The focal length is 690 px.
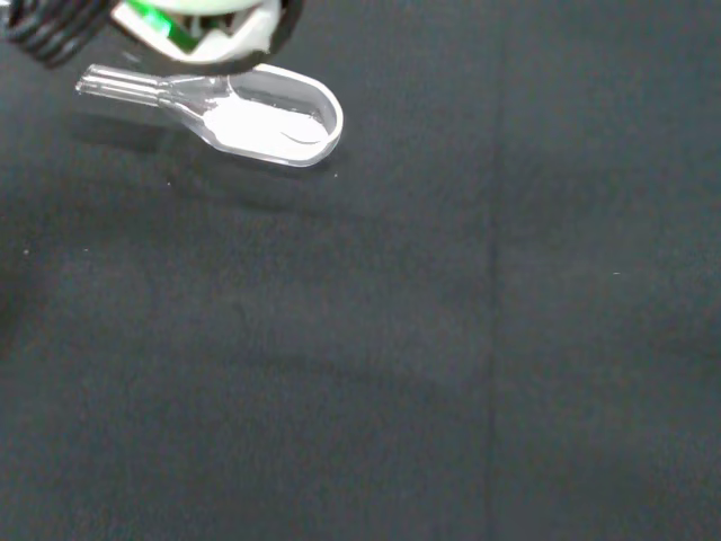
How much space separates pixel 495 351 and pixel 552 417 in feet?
0.10

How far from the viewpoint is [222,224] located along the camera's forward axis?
258 millimetres

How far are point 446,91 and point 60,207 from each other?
16.4 centimetres

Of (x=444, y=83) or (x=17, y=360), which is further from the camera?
(x=444, y=83)

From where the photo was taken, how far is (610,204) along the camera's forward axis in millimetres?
278

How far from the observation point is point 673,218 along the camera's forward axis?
277 mm

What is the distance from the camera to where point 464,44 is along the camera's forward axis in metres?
0.32

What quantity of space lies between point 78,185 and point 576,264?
0.19 metres

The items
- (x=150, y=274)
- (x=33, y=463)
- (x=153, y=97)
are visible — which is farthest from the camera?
(x=153, y=97)

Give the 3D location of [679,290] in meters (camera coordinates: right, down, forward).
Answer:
(0.119, 0.007, 0.261)

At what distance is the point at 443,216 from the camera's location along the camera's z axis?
0.27 m

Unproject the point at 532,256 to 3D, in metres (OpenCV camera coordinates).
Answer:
(0.064, -0.006, 0.263)

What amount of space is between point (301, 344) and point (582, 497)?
10.4cm

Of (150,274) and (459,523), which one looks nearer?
(459,523)

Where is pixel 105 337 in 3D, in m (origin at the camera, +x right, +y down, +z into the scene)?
(-0.087, 0.022, 0.232)

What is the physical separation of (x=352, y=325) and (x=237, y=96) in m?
0.11

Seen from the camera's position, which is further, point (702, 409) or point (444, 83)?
point (444, 83)

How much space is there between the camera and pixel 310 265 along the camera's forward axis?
252 millimetres

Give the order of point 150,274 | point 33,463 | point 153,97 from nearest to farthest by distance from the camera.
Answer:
point 33,463 → point 150,274 → point 153,97

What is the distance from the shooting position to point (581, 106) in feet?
0.99

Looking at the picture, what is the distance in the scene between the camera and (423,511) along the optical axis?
21.3 cm

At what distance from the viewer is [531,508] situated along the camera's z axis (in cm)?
21.7

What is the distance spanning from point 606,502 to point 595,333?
59 mm
